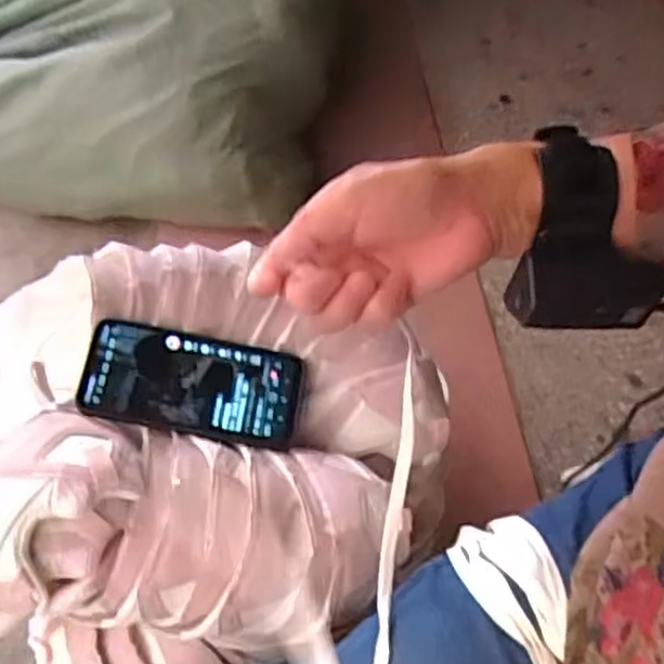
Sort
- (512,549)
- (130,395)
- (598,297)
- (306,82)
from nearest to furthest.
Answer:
(598,297) < (512,549) < (130,395) < (306,82)

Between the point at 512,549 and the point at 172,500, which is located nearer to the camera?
the point at 512,549

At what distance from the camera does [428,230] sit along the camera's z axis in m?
0.354

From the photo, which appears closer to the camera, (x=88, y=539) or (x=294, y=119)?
(x=88, y=539)

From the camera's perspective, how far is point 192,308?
60.7cm

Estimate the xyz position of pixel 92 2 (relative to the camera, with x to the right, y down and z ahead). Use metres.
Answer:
(-0.365, -0.503, 1.137)

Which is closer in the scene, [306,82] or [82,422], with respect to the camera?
[82,422]

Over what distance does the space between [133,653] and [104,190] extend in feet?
2.491

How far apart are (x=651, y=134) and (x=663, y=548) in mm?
202

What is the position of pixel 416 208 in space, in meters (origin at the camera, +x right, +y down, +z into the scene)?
(0.040, -0.058, 0.347)

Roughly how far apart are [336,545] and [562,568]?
0.524ft

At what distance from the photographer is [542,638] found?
40.6 cm

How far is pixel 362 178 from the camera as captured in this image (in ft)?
1.138

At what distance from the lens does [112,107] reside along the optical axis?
1123mm

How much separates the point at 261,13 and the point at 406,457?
0.874 m

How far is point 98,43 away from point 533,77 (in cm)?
83.3

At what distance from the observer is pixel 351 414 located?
616 mm

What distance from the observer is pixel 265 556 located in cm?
51.1

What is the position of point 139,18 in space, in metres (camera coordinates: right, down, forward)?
(-0.285, -0.464, 1.104)

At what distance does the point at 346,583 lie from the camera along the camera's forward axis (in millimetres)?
521

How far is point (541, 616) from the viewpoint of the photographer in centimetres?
40.9

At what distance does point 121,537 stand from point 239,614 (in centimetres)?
9.7

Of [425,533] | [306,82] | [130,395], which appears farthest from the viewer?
[306,82]
